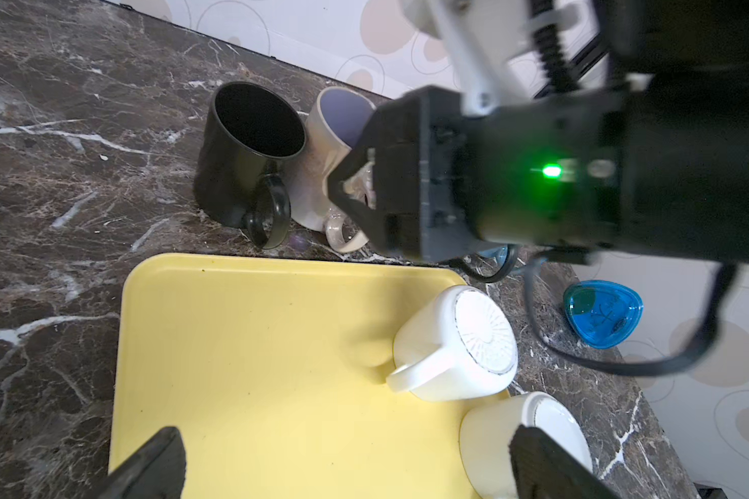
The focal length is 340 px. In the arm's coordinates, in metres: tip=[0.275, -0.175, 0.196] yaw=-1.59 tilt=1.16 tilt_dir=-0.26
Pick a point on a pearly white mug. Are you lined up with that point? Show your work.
Pearly white mug: at (342, 110)
Spot straight below the gripper: (210, 493)
Gap right in the picture ≈ 0.041 m
Gap up in the picture ≈ 0.301 m
Picture right, in the arm's axes = (cos(yaw), sin(yaw)) = (cos(-1.59), sin(-1.59)) = (-0.019, -1.000)
Picture up, in the arm's axes = (-sin(yaw), cos(yaw)) = (1.000, -0.019)
Move = gap right · picture right + gap up · picture up = 0.041 · (-0.019, -1.000) + 0.301 · (1.000, -0.019) = (0.300, -0.047) m
New position = tip + move = (0.275, -0.175) + (0.300, -0.047) = (0.575, -0.222) m
Distance to move = √(0.300² + (-0.047)²) = 0.304 m
Lined up (within 0.02 m)? 0.304 ≥ 0.02, so no
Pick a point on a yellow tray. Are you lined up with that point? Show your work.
Yellow tray: at (325, 468)
Spot straight below the gripper: (210, 493)
Gap right in the picture ≈ 0.083 m
Gap up in the picture ≈ 0.017 m
Picture right, in the arm's axes = (cos(yaw), sin(yaw)) = (cos(-1.59), sin(-1.59)) = (-0.019, -1.000)
Picture up, in the arm's axes = (-sin(yaw), cos(yaw)) = (1.000, -0.019)
Move = gap right · picture right + gap up · picture up = 0.083 · (-0.019, -1.000) + 0.017 · (1.000, -0.019) = (0.015, -0.083) m
New position = tip + move = (0.275, -0.175) + (0.015, -0.083) = (0.290, -0.258) m
Distance to move = √(0.015² + (-0.083)²) = 0.084 m
Lined up (within 0.02 m)? 0.084 ≥ 0.02, so no
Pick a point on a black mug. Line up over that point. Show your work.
Black mug: at (254, 135)
Spot straight below the gripper: (210, 493)
Gap right in the picture ≈ -0.030 m (measured in the arm's xy plane; from this camera angle, the point appears right of the landing spot)
Gap up in the picture ≈ 0.270 m
Picture right, in the arm's axes = (cos(yaw), sin(yaw)) = (cos(-1.59), sin(-1.59)) = (-0.019, -1.000)
Picture up, in the arm's axes = (-sin(yaw), cos(yaw)) = (1.000, -0.019)
Move = gap right · picture right + gap up · picture up = -0.030 · (-0.019, -1.000) + 0.270 · (1.000, -0.019) = (0.271, 0.025) m
New position = tip + move = (0.275, -0.175) + (0.271, 0.025) = (0.546, -0.150) m
Distance to move = √(0.271² + 0.025²) = 0.272 m
Lined up before moving (within 0.02 m)? 0.272 ≥ 0.02, so no
